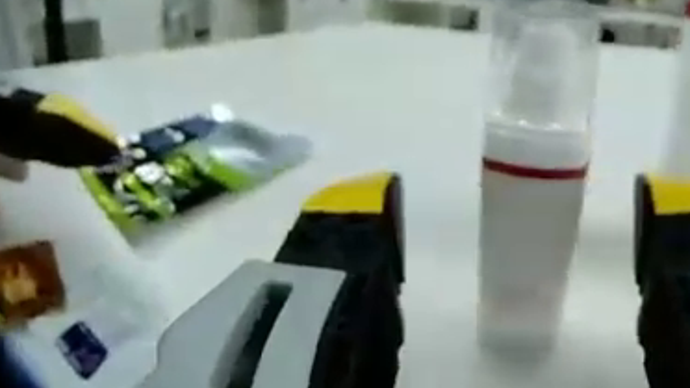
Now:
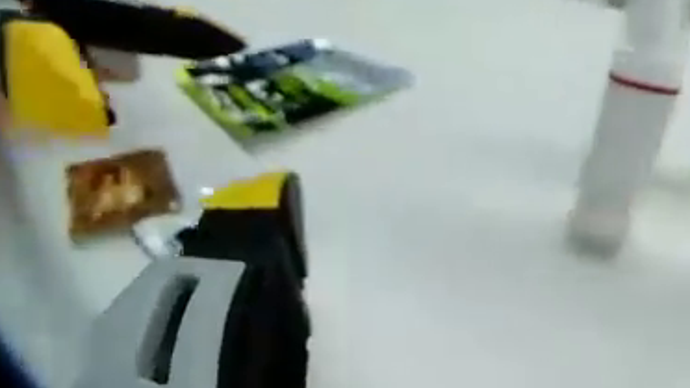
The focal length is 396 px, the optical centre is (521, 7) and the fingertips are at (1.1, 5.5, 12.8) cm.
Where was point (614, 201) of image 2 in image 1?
[530, 296]
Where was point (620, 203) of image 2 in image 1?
[538, 296]
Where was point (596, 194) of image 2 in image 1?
[504, 284]
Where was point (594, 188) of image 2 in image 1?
[500, 276]
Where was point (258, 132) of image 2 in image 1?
[144, 223]
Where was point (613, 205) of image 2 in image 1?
[528, 300]
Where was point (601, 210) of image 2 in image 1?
[515, 306]
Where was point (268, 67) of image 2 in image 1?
[163, 147]
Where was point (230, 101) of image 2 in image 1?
[120, 188]
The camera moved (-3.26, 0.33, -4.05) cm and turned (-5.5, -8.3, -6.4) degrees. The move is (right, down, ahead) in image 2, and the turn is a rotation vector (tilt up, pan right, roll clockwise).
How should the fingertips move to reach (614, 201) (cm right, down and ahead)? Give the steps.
Same point in image 1: (530, 296)
Lens distortion: too large to triangulate
Depth ≈ 13.7 cm
Right of the camera ≈ 3.6 cm
Down from the camera ≈ 7.5 cm
Offset = (right, down, depth) - fingertips = (3.6, 7.5, 13.7) - (1.1, 5.5, 12.8) = (2.5, 2.0, 0.9) cm
If I closed now, would that point be between the fingertips? no
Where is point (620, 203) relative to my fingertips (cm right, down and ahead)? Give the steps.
Same point in image 1: (538, 296)
Lens distortion: too large to triangulate
Depth ≈ 13.8 cm
Right of the camera ≈ 3.9 cm
Down from the camera ≈ 7.7 cm
Offset = (right, down, depth) - fingertips = (3.9, 7.7, 13.8) - (1.1, 5.5, 12.8) = (2.8, 2.2, 1.0) cm
If I closed now, would that point be between the fingertips? no
